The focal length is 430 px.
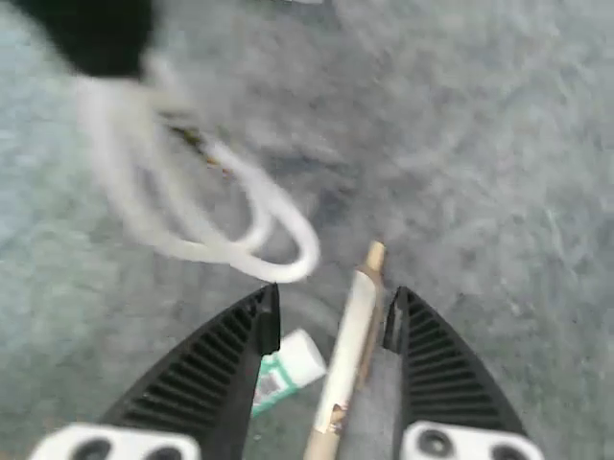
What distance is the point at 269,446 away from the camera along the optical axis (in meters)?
0.18

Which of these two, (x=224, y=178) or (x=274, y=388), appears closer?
(x=274, y=388)

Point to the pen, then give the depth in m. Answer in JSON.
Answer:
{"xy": [351, 345], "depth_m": 0.175}

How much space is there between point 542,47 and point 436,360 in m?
0.17

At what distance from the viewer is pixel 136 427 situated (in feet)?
0.25

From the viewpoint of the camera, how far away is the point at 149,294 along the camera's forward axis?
7.44 inches

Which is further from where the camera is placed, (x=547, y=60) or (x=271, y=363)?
(x=547, y=60)

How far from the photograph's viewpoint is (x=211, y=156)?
0.641 ft

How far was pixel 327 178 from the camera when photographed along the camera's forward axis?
190 mm

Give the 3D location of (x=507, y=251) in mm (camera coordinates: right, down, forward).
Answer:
(80, 9, 180)

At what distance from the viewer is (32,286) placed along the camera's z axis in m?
0.19

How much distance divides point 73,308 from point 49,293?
0.52 inches

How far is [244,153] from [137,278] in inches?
2.84

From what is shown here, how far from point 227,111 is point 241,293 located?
3.26 inches

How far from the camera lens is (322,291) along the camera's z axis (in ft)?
0.60

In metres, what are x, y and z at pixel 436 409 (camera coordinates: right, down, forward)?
(0.023, 0.035, 0.085)

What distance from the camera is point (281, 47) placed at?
0.20 m
